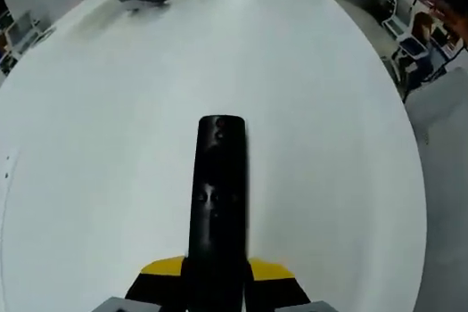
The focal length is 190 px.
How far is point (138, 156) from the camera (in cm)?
15.8
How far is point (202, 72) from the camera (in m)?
0.192
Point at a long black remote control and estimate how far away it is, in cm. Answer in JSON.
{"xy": [214, 272], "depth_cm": 10.3}
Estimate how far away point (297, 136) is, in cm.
16.1
